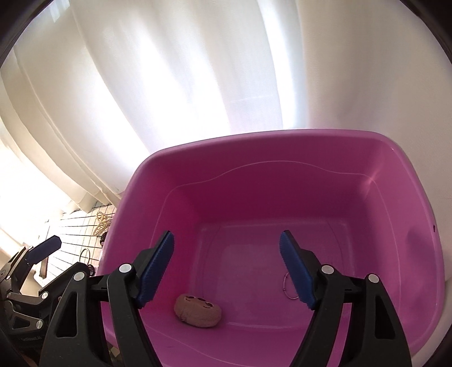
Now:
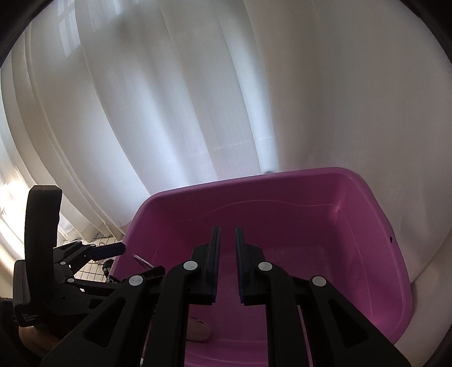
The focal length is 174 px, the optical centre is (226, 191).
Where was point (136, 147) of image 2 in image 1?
[135, 101]
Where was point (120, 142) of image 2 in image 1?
[116, 96]
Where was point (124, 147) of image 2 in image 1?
[120, 101]
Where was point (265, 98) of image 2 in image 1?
[293, 48]
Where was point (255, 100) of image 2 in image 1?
[282, 48]
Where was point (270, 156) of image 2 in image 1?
[294, 114]
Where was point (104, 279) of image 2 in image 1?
[102, 253]
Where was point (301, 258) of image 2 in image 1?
[319, 232]
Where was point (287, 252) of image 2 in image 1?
[305, 224]
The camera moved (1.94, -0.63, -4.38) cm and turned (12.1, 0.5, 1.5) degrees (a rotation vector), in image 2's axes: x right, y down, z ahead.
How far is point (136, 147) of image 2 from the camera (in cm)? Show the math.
In image 1: (135, 101)
Lens distortion: too large to triangulate
Estimated depth: about 26.6 cm
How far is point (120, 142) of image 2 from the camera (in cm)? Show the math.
In image 1: (116, 96)
Lens distortion: too large to triangulate
Estimated depth: about 24.2 cm
